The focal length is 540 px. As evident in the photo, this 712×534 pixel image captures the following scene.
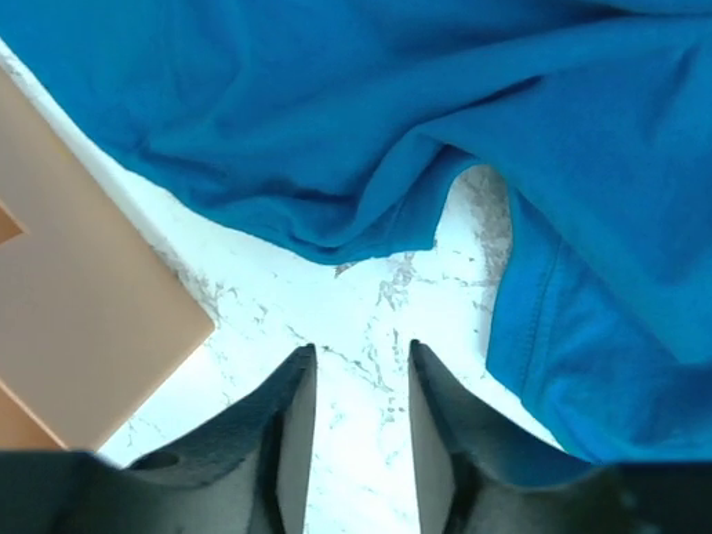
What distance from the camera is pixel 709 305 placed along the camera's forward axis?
15.0 centimetres

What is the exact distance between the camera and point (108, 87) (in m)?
0.21

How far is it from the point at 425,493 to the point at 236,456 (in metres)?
0.05

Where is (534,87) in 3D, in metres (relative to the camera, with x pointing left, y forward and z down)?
(-0.049, 0.150, -0.050)

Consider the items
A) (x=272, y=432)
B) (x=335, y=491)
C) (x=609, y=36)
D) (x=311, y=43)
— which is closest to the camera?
(x=272, y=432)

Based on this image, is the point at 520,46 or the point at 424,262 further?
the point at 424,262

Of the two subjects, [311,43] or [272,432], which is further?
[311,43]

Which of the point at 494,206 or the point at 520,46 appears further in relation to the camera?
the point at 494,206

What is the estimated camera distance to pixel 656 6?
0.418 feet

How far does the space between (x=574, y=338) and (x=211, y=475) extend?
6.12 inches

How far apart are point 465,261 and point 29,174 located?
0.598 feet

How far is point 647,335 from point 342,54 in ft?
0.44

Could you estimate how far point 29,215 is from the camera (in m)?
0.22

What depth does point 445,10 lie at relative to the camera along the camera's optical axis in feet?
0.49

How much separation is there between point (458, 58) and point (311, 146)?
0.06 meters

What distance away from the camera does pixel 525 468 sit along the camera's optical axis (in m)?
0.07

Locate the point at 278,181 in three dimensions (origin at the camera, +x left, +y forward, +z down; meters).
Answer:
(0.027, 0.190, -0.030)

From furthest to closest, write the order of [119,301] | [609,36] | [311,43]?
[119,301]
[311,43]
[609,36]

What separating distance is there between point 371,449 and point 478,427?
0.20m

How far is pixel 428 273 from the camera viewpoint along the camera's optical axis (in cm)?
20.4

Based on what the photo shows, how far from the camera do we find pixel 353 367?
245 mm

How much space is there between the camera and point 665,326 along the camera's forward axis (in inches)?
6.18

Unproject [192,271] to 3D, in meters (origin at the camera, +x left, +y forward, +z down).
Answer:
(0.076, 0.254, 0.002)
